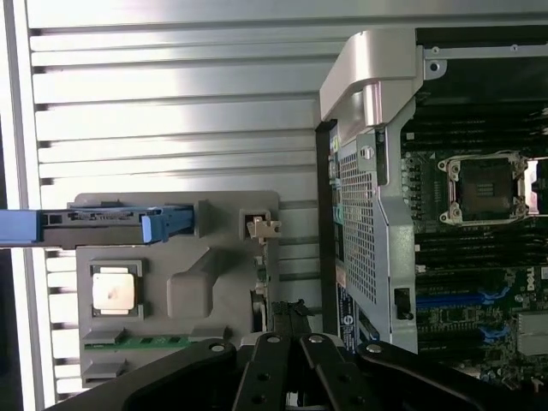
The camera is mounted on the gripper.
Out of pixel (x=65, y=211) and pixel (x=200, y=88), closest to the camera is pixel (x=65, y=211).
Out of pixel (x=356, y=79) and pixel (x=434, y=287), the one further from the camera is pixel (x=434, y=287).
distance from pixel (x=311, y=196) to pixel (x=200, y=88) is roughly 16.8 cm
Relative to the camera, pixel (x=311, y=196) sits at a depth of 37.2 cm.
